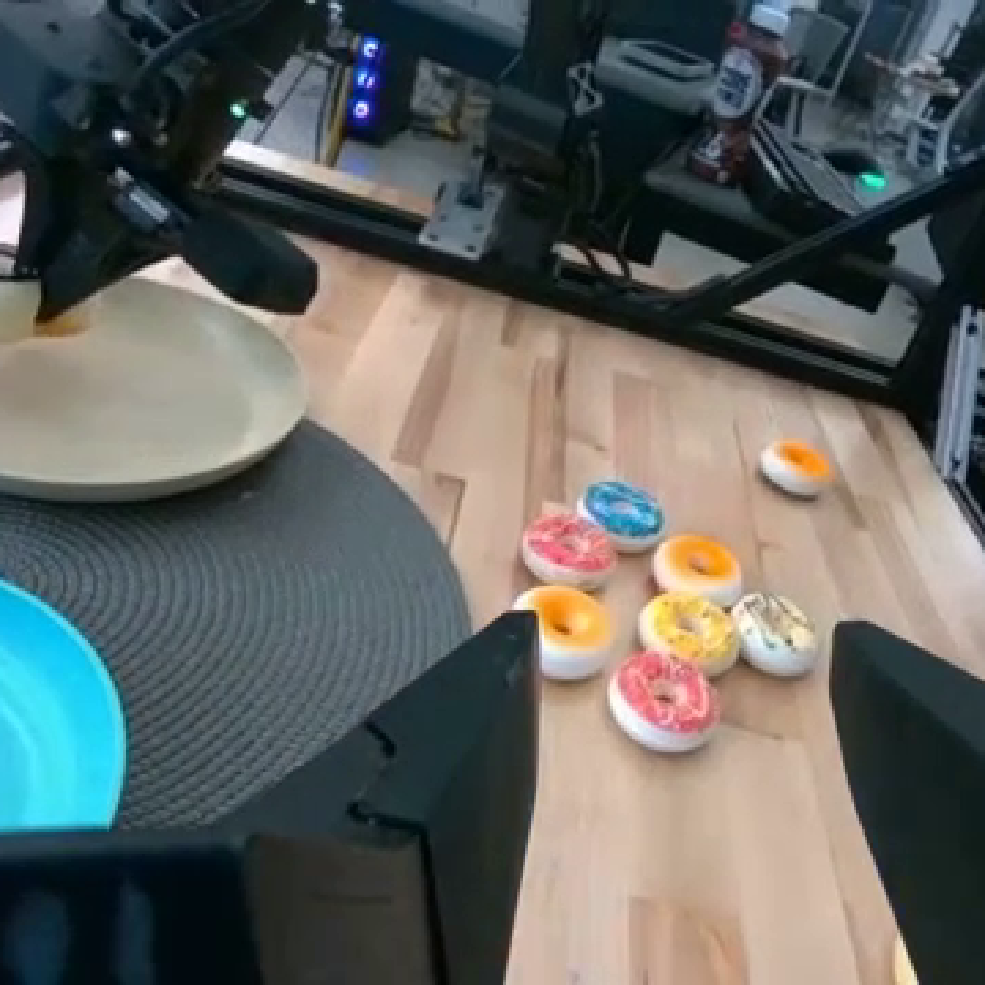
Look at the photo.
the round beige plate near <108, 414> side-to-side offset from the gripper axis - Left 0.26 m
approach-axis distance from the fingertips to the tiny donut near <660, 693> - 0.22 m
gripper advance to level with the pink-frosted donut near <565, 545> - 0.30 m
hand lateral shift for the pink-frosted donut near <565, 545> - Left 0.04 m
sensor-to-round beige plate near <108, 414> distance - 0.42 m
